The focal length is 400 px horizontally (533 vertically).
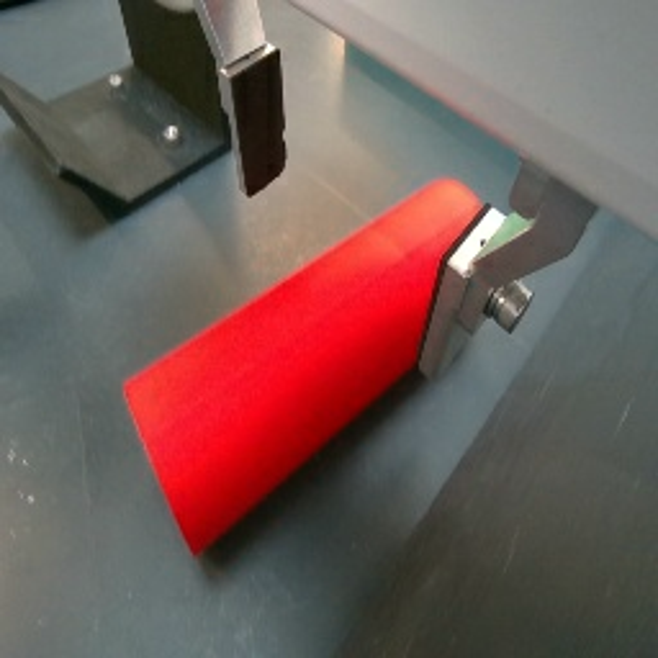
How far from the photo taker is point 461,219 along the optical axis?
169 millimetres

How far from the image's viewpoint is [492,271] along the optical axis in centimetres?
10.9

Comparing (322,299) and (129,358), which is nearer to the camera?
(322,299)

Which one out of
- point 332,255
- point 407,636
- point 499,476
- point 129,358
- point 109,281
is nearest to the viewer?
point 407,636

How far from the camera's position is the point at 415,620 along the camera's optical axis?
0.116 m

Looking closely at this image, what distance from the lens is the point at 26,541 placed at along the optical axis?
0.147 meters

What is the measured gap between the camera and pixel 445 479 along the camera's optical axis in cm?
16.4

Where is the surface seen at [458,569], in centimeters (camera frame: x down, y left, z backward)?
(5.4, -4.1, -12.0)

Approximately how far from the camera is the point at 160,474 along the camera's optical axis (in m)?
0.114

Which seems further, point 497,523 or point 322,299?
point 322,299

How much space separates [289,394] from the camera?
131 mm

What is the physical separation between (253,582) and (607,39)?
0.479ft

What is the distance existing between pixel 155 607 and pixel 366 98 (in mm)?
290

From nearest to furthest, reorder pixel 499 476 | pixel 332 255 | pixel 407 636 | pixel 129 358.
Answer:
1. pixel 407 636
2. pixel 499 476
3. pixel 332 255
4. pixel 129 358

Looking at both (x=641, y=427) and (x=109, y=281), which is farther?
(x=109, y=281)

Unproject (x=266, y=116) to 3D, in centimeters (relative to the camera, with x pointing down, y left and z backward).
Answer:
(-6.1, 2.1, -15.2)

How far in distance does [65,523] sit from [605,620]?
172 mm

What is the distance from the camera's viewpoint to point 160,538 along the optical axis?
0.149 m

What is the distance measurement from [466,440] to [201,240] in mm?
161

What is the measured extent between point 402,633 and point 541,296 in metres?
0.160

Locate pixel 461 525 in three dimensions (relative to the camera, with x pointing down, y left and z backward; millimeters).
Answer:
(49, -46, -133)

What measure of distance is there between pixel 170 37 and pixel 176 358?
202mm

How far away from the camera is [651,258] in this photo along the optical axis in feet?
0.607
